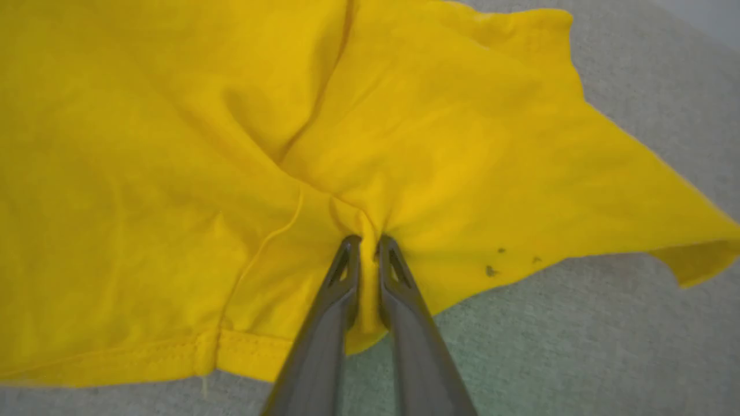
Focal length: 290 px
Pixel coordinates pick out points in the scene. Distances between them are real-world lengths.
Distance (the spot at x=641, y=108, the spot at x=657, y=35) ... 5.2 cm
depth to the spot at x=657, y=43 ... 13.4 cm
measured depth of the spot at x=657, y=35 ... 13.6 cm
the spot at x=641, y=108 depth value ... 12.2 cm
